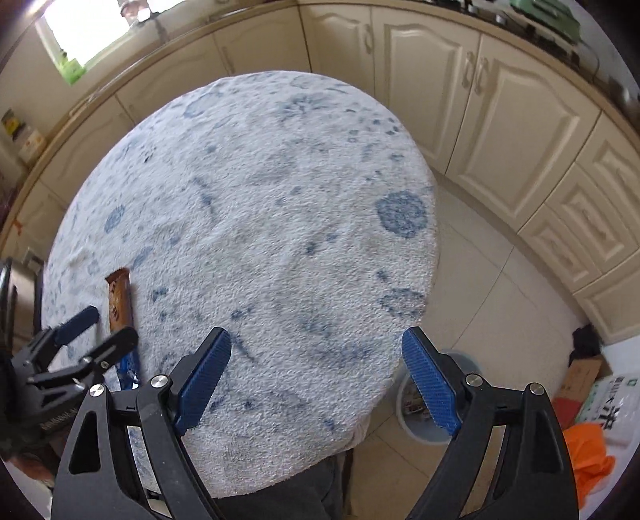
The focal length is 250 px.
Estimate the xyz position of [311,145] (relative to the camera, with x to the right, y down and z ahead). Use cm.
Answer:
(-0.3, -10.1, 19.6)

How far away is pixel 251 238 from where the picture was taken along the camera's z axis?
16.5 centimetres

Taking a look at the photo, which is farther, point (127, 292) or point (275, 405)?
point (127, 292)

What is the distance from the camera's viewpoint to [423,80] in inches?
24.34

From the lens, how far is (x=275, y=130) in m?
0.21

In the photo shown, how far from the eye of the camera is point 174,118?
11.31 inches

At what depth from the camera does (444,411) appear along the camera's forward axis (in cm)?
6.3

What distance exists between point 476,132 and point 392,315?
84.1cm

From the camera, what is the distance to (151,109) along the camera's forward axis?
638 mm

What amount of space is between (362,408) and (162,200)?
0.786 ft

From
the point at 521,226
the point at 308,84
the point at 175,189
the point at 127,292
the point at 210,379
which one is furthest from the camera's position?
the point at 521,226

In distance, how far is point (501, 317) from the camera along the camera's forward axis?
0.71 meters

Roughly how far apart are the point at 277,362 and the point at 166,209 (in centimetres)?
17.0

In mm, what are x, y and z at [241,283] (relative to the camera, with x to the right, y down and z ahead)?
(-46, 14, 152)

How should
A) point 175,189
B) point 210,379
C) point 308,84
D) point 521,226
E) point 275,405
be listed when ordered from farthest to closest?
point 521,226, point 308,84, point 175,189, point 275,405, point 210,379

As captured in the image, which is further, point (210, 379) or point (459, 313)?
point (459, 313)

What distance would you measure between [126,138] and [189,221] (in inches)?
13.22

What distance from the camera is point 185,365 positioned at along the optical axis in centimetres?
7.9

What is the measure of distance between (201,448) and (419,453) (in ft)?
2.64

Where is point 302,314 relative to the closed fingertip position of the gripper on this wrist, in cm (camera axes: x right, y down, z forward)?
(-0.8, -0.7, 0.9)

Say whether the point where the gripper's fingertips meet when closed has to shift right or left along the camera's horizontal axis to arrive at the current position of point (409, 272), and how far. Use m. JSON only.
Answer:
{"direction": "right", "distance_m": 0.055}

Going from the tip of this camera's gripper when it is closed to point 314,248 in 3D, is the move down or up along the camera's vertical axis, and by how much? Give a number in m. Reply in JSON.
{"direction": "up", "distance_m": 0.045}

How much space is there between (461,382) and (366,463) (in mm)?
813

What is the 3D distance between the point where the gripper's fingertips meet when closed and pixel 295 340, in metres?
0.01

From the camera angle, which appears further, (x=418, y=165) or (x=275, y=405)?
(x=418, y=165)

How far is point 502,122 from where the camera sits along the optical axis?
19.73 inches

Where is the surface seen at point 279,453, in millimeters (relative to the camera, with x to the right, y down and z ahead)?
(-19, 107, 107)
